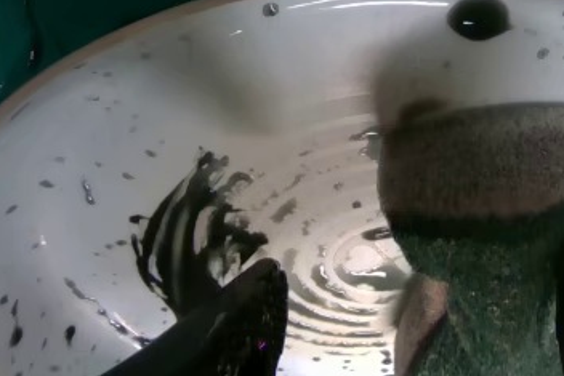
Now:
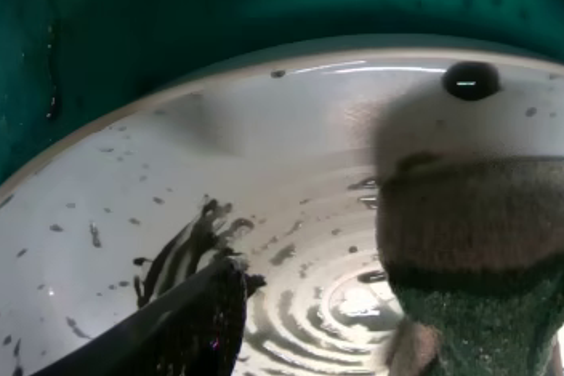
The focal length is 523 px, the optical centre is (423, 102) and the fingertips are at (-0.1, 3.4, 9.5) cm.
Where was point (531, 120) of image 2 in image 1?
[542, 63]
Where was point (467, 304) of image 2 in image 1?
[473, 252]
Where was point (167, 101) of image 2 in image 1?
[152, 39]
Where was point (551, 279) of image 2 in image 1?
[563, 224]
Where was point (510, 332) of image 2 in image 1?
[519, 281]
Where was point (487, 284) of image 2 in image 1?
[494, 230]
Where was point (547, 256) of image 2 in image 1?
[558, 202]
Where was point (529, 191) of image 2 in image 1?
[539, 136]
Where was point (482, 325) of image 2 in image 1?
[490, 274]
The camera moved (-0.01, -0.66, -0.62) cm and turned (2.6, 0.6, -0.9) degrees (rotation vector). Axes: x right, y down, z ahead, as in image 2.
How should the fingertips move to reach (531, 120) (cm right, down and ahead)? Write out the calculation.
Match in image 1: (542, 63)
Lens distortion: small
Corrected for the turn = (542, 63) rotated by (-2.6, -0.6, 0.9) degrees = (536, 89)
Disparity in y = 89 - 120 = -31 px
Pixels from centre = 89 - 102 = -13 px
Depth = (focal length × move down - pixels from centre × move ahead) / disparity = (523 × (-0.66) - (-13) × (-0.62)) / (-31) = (-345.18 - 8.06) / (-31) = -353.24 / (-31) = 11.4 cm
Right of the camera = (x - centre x) × depth / focal length = (531 - 423) × 11.4 / 523 = 2.4 cm
Down from the camera = (y - centre y) × depth / focal length = (120 - 102) × 11.4 / 523 = 0.4 cm
Offset = (right, down, depth) - fingertips = (2.4, 0.4, 11.4) - (-0.1, 3.4, 9.5) = (2.5, -3.0, 1.9) cm
Is that point where the fingertips would close? no
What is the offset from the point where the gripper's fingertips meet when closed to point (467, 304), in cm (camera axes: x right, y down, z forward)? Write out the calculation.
Match in image 1: (473, 252)
Lens distortion: small
Corrected for the turn = (473, 252) rotated by (-2.6, -0.6, 0.9) degrees = (466, 279)
Disparity in y = 279 - 304 = -25 px
Pixels from centre = 279 - 102 = 177 px
Depth = (focal length × move down - pixels from centre × move ahead) / disparity = (523 × (-0.66) - 177 × (-0.62)) / (-25) = (-345.18 - (-109.74)) / (-25) = -235.44 / (-25) = 9.4 cm
Right of the camera = (x - centre x) × depth / focal length = (467 - 423) × 9.4 / 523 = 0.8 cm
Down from the camera = (y - centre y) × depth / focal length = (304 - 102) × 9.4 / 523 = 3.6 cm
Offset = (right, down, depth) - fingertips = (0.8, 3.6, 9.4) - (-0.1, 3.4, 9.5) = (0.9, 0.2, -0.1) cm
Is that point where the fingertips would close? yes
